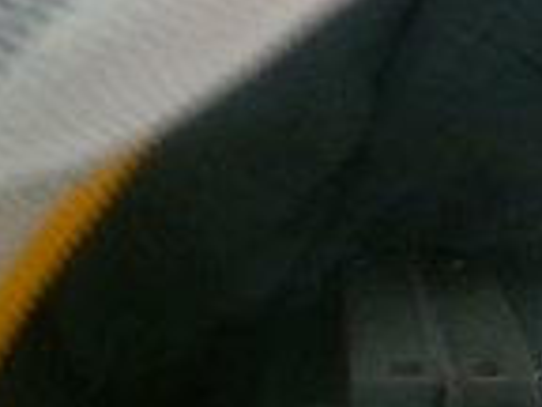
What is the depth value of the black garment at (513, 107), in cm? 10.0
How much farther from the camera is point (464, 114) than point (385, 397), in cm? 2.3
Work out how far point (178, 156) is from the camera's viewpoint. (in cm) 9.1
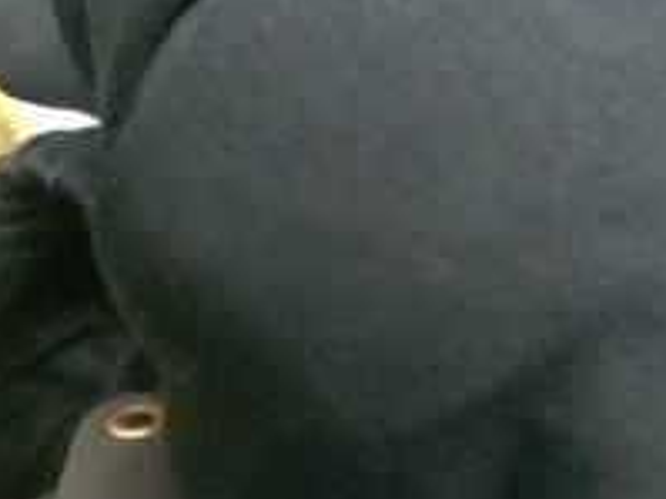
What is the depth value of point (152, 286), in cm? 6.5
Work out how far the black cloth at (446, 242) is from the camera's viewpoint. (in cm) 5.7
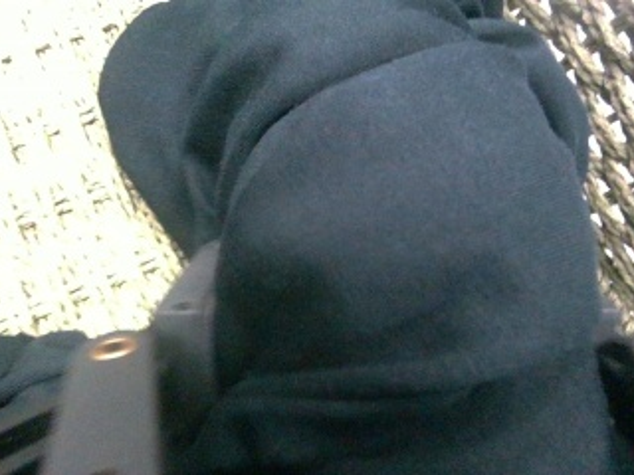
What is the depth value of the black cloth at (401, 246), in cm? 5.2
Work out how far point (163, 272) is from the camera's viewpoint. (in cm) 11.5
